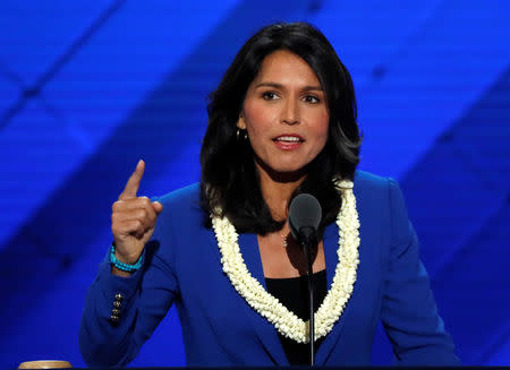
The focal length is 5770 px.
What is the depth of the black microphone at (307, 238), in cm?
799.7
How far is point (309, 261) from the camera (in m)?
7.99
